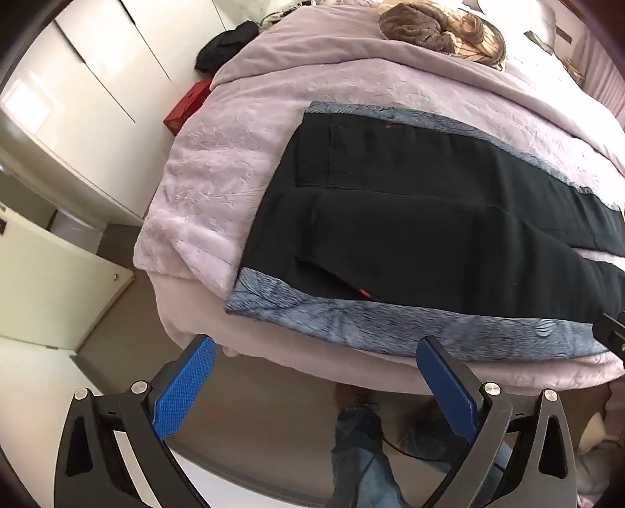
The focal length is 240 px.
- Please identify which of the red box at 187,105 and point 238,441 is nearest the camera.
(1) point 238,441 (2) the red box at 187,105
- (1) point 238,441
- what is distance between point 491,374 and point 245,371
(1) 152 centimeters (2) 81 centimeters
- (2) 81 centimeters
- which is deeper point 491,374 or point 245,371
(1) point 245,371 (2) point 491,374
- (1) point 245,371
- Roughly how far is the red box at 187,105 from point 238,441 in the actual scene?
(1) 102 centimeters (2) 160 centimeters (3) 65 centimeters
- (2) 160 centimeters
